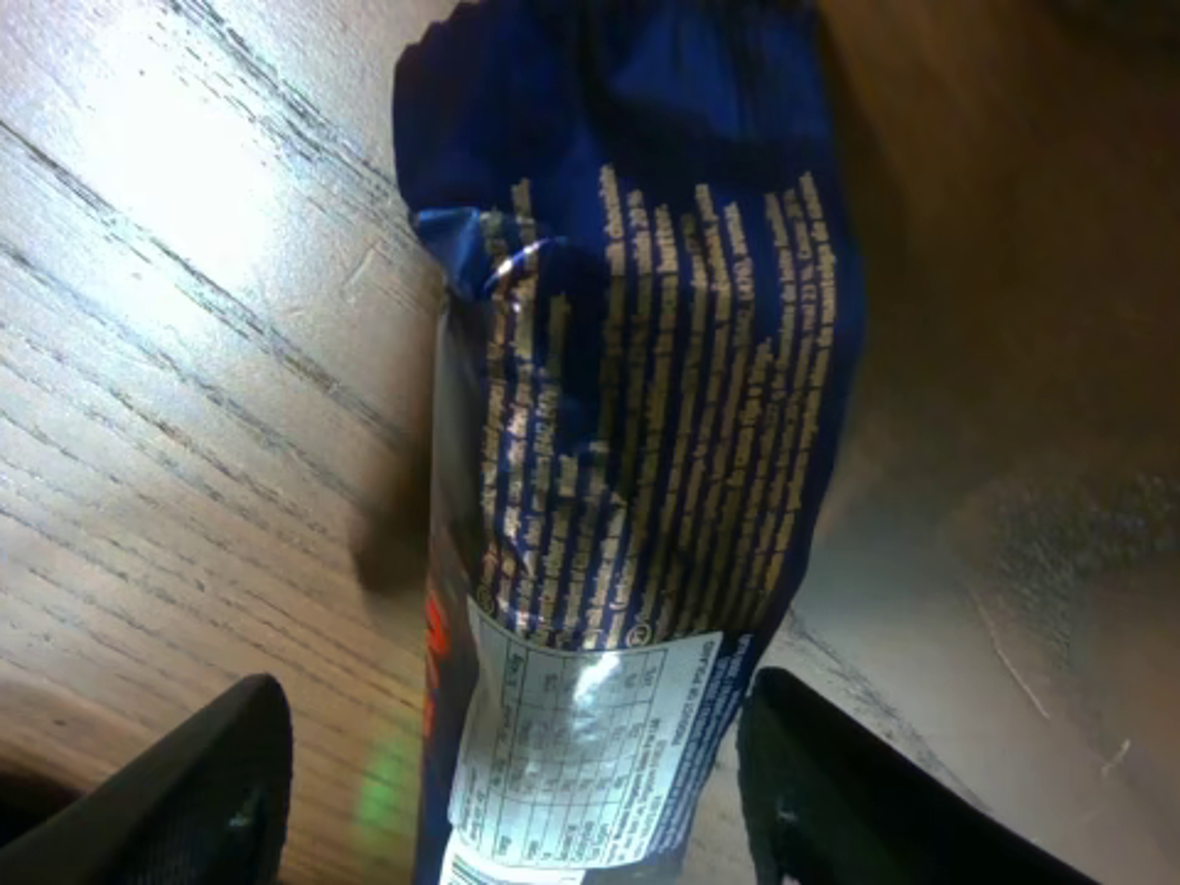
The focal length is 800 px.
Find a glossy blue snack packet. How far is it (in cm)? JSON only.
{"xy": [620, 185], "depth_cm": 5.2}
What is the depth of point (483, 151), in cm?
5.1
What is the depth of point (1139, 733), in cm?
11.7
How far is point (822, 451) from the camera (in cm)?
6.4
